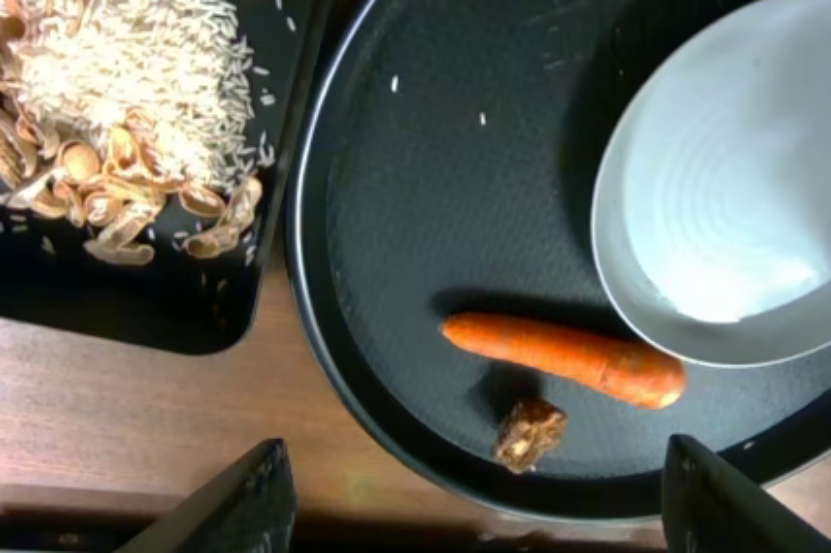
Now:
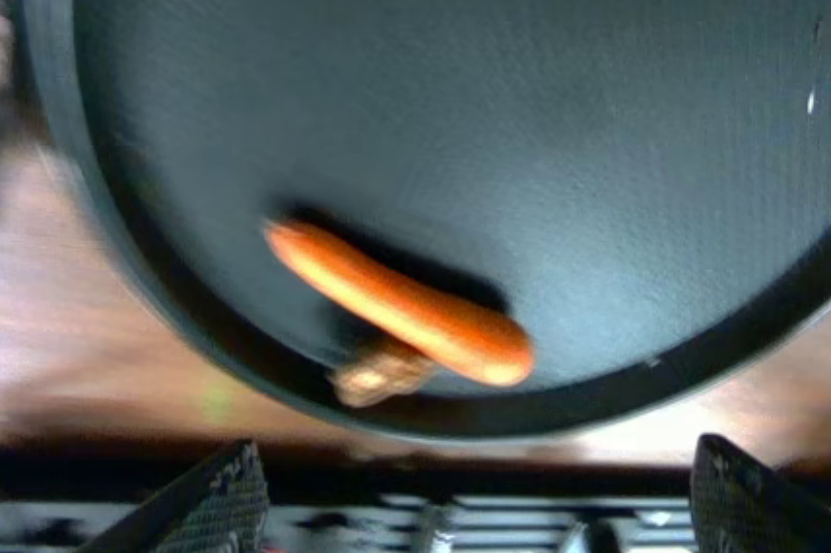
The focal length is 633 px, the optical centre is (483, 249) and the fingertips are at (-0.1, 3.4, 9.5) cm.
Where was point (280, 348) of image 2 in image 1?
[429, 433]
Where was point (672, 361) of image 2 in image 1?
[765, 443]
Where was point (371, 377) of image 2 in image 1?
[518, 444]
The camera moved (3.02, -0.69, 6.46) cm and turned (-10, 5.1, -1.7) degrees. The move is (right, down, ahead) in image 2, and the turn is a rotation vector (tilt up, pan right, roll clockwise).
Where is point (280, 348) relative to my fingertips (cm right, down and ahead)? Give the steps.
In image 1: (429, 433)
Lens distortion: small
Without the rotation = (429, 433) rotated by (10, -5.1, 1.7) degrees = (371, 317)
Parallax in x = 371 − 280 = 91 px
Pixels from centre = 371 − 483 = -112 px
Depth = (focal length × move right − pixels from centre × move ahead) ÷ parallax = (633 × 3.02 − (-112) × 6.46) ÷ 91 = (1911.66 − (-723.52)) ÷ 91 = 2635.18 ÷ 91 = 29.0 cm
Right of the camera = (x − centre x) × depth ÷ focal length = (280 − 483) × 29.0 ÷ 633 = -9.3 cm
Down from the camera = (y − centre y) × depth ÷ focal length = (348 − 249) × 29.0 ÷ 633 = 4.5 cm
Offset = (right, down, depth) − fingertips = (-9.3, 4.5, 29.0) − (-0.1, 3.4, 9.5) = (-9.2, 1.1, 19.5) cm
Between the fingers? no
